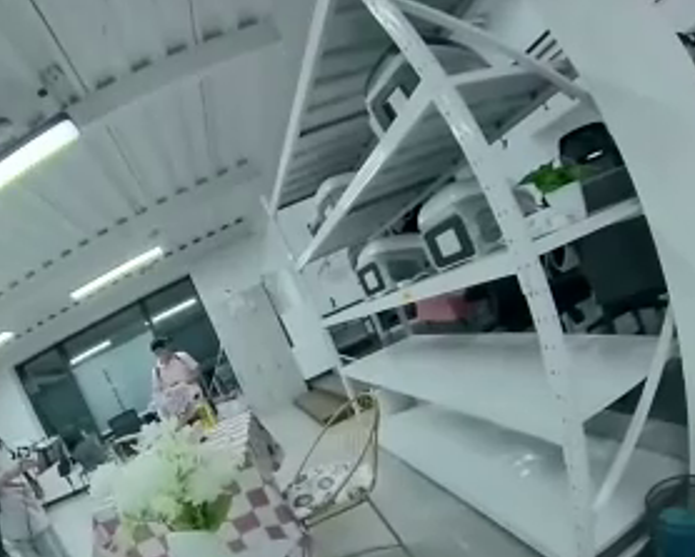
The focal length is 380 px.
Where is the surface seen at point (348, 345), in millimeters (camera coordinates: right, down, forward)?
(41, 1022, 5976)

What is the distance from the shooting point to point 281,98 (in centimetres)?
319.5

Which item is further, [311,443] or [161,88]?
[311,443]

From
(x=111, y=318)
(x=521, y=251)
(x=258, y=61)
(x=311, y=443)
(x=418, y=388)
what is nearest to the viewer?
(x=521, y=251)

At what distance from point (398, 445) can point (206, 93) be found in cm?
281.2

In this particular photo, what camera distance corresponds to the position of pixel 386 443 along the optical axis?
2370mm

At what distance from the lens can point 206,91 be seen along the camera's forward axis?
107.74 inches

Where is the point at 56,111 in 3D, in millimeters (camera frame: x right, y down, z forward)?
(-1644, -1188, 1923)

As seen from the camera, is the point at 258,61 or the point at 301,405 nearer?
the point at 258,61

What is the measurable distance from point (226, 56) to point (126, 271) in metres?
2.885

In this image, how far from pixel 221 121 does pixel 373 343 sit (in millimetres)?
4005

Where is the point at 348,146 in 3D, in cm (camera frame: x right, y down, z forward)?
(2.8, -73.8, 225.3)

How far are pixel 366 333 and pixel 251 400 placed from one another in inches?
83.93

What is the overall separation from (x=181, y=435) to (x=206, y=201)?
4.106 m

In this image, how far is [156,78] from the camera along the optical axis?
215.3cm

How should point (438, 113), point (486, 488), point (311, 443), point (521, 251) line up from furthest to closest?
point (311, 443), point (486, 488), point (438, 113), point (521, 251)

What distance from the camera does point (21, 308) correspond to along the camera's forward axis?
338.5 cm

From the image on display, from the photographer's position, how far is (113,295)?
4186mm

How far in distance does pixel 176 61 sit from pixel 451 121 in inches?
80.67

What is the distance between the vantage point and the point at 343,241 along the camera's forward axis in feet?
7.823

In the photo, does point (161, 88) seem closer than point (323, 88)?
No

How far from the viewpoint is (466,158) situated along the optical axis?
5.946 ft

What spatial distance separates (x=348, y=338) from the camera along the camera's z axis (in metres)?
5.999
